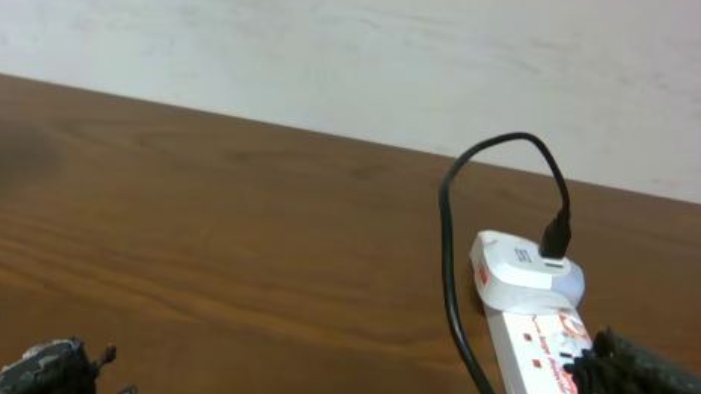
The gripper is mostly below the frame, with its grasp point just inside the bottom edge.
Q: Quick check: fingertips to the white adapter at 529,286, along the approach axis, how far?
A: ~0.220 meters
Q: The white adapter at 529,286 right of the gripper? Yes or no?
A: yes
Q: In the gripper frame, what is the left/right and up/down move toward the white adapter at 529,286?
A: right: 0.141 meters, down: 0.123 meters
